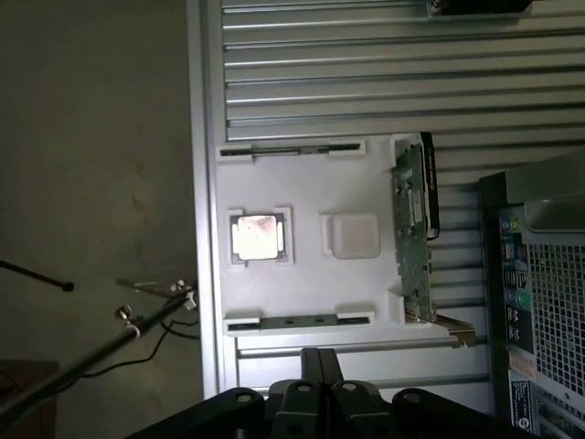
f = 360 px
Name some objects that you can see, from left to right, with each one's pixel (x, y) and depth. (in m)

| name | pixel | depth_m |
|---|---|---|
| black metal pole | [26, 401] | 0.312 |
| black metal pole | [68, 286] | 1.236 |
| white plastic tray | [312, 186] | 0.365 |
| computer case | [533, 216] | 0.306 |

